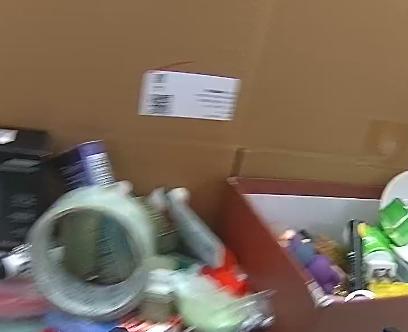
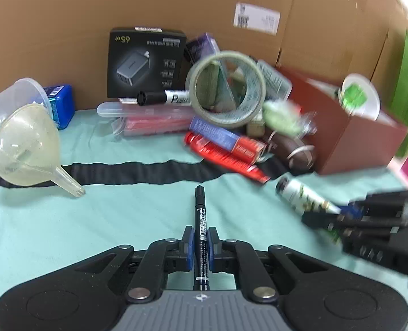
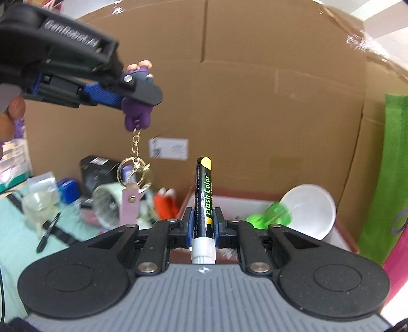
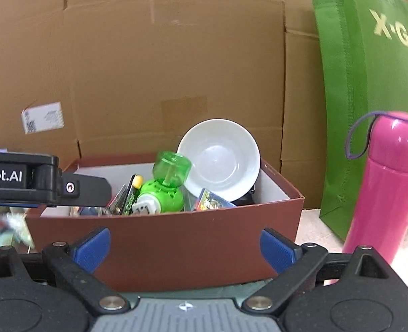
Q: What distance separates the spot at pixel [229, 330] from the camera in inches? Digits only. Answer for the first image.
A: 11.3
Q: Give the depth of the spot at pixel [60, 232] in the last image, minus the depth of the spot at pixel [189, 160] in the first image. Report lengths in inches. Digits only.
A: -7.2
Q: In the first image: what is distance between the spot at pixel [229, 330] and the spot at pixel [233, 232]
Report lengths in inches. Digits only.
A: 4.2
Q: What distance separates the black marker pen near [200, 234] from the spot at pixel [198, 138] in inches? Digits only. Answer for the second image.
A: 5.4
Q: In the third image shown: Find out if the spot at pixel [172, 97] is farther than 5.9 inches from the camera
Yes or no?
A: yes
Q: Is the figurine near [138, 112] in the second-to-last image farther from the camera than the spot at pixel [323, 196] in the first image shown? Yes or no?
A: no
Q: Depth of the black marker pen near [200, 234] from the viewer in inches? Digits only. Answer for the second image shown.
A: 5.4
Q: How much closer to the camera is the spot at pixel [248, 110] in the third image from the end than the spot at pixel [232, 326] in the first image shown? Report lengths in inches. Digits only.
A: 2.0
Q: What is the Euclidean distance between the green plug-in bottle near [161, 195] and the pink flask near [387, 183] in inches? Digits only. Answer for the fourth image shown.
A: 9.1
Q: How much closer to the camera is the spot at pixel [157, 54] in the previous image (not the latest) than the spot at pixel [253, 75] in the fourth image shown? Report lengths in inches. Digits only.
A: 1.9
